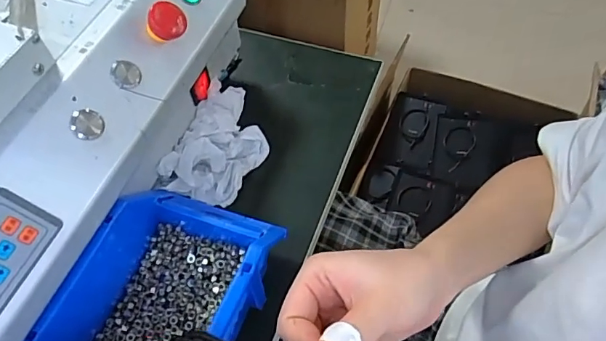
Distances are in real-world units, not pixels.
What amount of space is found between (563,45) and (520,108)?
3.225ft

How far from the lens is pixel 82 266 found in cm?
33.3

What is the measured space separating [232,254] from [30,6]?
0.809 feet

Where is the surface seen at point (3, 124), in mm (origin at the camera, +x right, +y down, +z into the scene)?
(-191, -29, 304)

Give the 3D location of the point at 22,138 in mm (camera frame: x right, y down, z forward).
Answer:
(-180, -20, 306)

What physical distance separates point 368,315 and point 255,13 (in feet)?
3.752

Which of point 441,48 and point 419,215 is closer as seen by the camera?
point 419,215

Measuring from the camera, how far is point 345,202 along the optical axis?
611 mm

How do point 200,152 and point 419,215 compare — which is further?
point 419,215

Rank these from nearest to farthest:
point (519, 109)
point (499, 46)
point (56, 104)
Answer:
point (56, 104) < point (519, 109) < point (499, 46)

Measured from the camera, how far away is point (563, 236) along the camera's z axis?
373mm

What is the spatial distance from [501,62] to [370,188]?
1.158 m

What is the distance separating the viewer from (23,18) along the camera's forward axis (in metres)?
0.353

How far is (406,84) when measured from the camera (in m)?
1.119

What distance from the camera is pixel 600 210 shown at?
0.336 m

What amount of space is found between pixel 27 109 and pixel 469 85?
3.276 ft

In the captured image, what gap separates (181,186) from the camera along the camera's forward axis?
42.9 centimetres

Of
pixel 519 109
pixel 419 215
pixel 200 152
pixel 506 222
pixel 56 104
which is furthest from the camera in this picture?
pixel 519 109

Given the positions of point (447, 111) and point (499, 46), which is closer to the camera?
point (447, 111)

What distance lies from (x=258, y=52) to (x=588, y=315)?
1.349 feet

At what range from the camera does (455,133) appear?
3.399 feet

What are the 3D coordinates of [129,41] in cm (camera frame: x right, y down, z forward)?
(-13.0, -9.7, 35.8)

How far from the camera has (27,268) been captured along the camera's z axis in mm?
284
